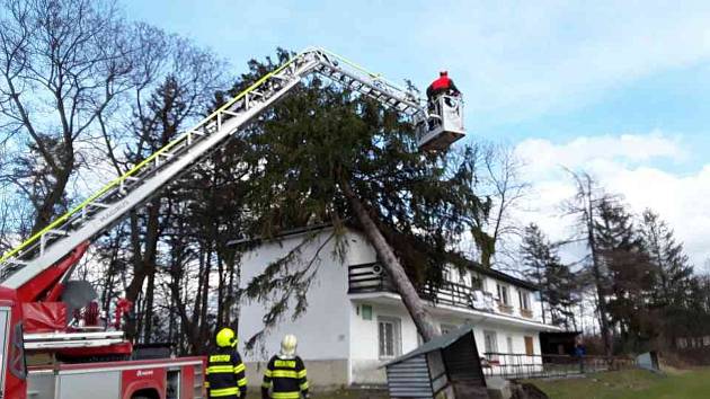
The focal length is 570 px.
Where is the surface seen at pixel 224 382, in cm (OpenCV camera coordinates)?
(-170, 240, 748)

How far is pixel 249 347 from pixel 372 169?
754cm

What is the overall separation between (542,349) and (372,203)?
2706 cm

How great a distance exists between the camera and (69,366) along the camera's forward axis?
8953 mm

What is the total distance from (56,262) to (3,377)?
396 centimetres

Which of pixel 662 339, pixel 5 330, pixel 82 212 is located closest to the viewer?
pixel 5 330

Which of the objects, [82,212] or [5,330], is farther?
[82,212]

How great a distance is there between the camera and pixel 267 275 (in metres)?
20.0

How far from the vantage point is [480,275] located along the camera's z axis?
30.2 metres

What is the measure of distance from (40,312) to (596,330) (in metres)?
60.8

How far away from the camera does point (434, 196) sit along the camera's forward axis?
19.7m

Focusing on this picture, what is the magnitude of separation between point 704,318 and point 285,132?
48.6 metres

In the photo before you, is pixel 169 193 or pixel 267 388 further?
pixel 169 193

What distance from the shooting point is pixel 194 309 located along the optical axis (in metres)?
35.8

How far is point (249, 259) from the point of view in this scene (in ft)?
80.2

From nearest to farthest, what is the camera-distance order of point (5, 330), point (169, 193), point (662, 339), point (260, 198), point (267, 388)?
point (5, 330) → point (267, 388) → point (260, 198) → point (169, 193) → point (662, 339)

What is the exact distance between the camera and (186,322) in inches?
1324

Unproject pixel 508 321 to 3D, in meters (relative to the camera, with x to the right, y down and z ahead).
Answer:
(8.44, 6.71, 31.36)

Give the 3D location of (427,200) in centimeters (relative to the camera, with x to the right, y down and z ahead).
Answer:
(256, 2, 2017)

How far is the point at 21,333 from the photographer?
6.93m

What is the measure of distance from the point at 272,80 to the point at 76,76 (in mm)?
11045

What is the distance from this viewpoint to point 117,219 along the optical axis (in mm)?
11094

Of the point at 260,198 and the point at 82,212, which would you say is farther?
the point at 260,198
